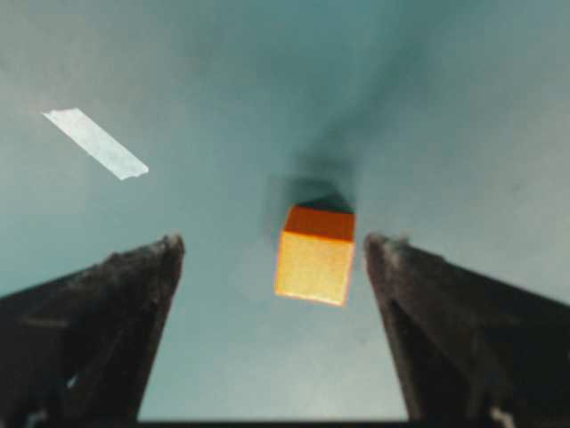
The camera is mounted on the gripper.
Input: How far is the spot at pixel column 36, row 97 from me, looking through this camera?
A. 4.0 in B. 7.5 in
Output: B
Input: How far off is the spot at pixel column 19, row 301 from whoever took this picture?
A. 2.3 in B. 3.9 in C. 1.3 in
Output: B
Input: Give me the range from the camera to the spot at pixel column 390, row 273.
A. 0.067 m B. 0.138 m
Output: B
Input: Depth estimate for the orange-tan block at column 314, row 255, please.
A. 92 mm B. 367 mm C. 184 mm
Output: C
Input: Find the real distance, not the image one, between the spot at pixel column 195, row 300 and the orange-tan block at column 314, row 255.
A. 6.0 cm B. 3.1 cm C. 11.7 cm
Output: A
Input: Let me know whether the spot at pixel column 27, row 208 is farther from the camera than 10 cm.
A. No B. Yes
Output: B
